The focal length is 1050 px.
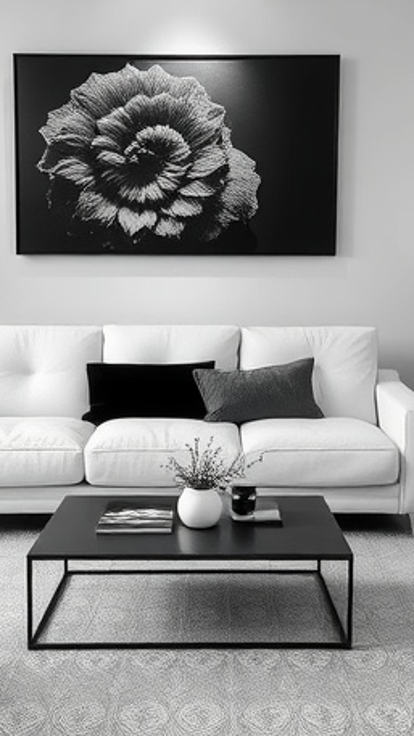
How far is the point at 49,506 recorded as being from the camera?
4443mm

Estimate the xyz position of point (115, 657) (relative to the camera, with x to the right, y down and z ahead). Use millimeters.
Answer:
(-276, 868, 3182)

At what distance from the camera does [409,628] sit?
11.3 ft

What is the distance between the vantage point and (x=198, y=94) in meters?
5.33

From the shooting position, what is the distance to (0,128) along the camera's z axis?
540cm

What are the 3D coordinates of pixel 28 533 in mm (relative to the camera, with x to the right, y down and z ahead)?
(-783, 723, 4608)

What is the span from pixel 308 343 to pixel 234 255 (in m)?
0.67

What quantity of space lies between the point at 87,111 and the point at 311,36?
1.23 m

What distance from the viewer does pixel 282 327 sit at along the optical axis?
530cm

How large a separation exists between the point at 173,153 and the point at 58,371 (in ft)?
4.18

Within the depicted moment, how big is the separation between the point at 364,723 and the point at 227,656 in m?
0.57

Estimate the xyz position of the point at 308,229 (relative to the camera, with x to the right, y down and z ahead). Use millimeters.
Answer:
(528, -725, 5423)

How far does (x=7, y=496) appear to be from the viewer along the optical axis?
4.45 meters

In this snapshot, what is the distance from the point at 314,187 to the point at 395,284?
2.18 feet

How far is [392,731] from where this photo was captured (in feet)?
8.90

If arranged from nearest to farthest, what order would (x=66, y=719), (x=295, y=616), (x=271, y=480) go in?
(x=66, y=719) < (x=295, y=616) < (x=271, y=480)

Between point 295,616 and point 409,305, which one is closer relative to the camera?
point 295,616

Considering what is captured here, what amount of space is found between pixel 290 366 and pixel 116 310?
1081mm

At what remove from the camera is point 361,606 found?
3666 mm

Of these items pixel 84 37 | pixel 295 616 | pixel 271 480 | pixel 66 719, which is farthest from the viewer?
pixel 84 37

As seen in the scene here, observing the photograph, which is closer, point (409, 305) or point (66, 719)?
point (66, 719)

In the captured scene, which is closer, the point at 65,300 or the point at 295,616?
the point at 295,616

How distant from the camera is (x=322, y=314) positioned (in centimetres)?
551
